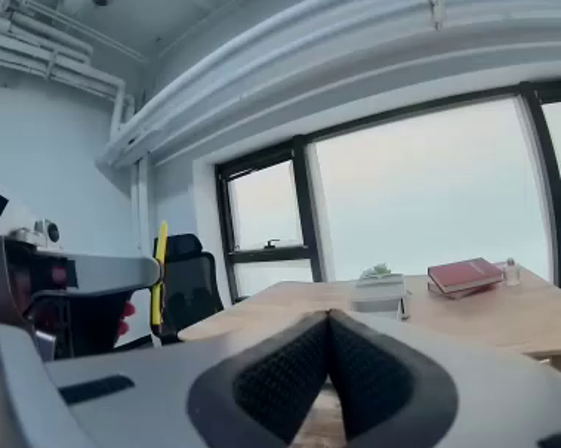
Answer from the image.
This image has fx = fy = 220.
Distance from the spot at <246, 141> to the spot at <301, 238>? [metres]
distance from the spot at <301, 238> to the spot at <246, 141> is roughly 0.84 metres
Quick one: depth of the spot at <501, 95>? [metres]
The depth of the spot at <501, 95> is 0.83 metres.
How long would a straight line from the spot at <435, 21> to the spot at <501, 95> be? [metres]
From the spot at <435, 21> to the spot at <501, 95> it is 0.70 metres.
